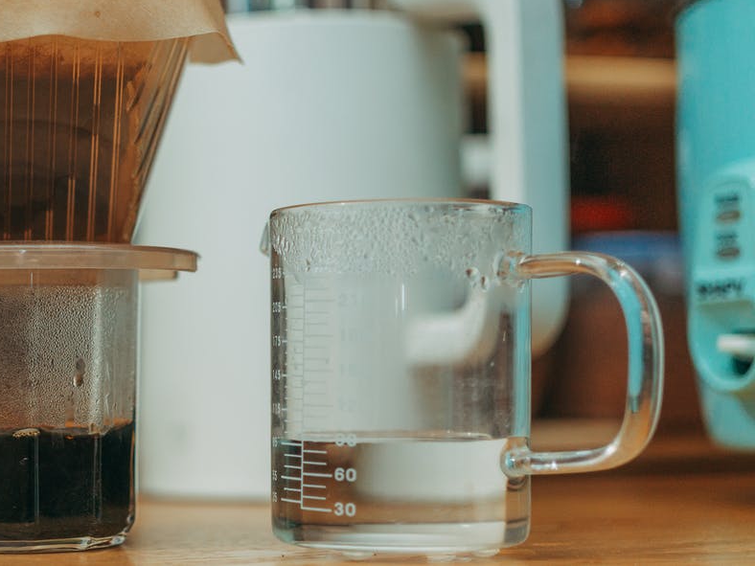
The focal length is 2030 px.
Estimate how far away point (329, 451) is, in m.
0.516
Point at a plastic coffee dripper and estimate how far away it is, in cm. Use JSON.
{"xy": [7, 137], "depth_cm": 53.3}
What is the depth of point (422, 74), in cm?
68.0
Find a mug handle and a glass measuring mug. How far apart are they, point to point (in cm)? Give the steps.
Mug handle: pixel (635, 361), depth ≈ 50.4 cm
Glass measuring mug: pixel (422, 373), depth ≈ 51.6 cm
Difference across the image ≈ 5.2 cm
Depth difference = 51.6 - 50.4 = 1.2 cm
Distance = sqrt(difference across the image^2 + depth difference^2) = sqrt(5.2^2 + 1.2^2) = 5.3 cm
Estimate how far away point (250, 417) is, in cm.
66.9
